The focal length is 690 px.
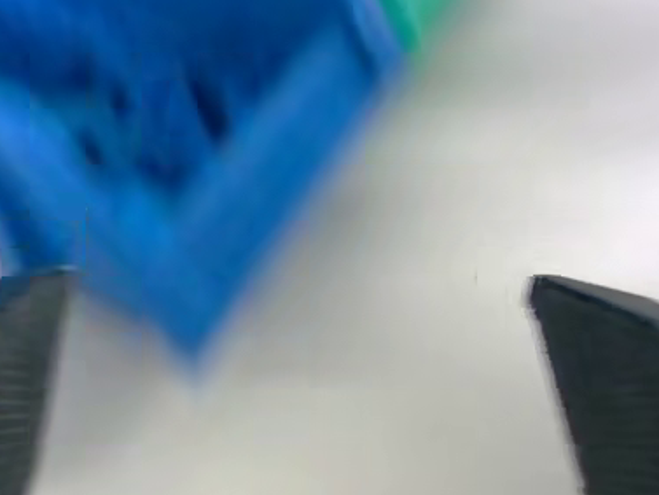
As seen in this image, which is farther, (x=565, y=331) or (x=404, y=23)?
(x=404, y=23)

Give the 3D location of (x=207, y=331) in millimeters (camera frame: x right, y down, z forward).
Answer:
(-27, 19, 151)

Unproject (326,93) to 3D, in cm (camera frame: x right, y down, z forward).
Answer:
(-0.1, -4.1, 18.5)

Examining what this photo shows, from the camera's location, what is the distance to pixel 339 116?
190 millimetres

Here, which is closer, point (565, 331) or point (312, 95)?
point (565, 331)

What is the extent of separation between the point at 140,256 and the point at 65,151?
0.03m

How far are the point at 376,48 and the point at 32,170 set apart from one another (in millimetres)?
105

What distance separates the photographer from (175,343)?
0.492 feet

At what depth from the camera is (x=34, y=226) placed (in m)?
0.15

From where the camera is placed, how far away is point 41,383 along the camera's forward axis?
82 mm

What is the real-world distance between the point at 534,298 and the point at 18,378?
0.232 feet

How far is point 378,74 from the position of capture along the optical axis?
0.20 meters

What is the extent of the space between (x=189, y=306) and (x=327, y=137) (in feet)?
0.21

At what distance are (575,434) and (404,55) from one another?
14.3 centimetres

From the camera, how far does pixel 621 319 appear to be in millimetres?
82

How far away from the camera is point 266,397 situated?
167 mm

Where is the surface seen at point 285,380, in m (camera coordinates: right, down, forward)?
(-0.011, 0.033, 0.170)

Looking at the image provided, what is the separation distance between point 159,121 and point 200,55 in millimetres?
33

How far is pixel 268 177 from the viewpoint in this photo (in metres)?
0.17

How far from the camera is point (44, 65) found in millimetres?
238
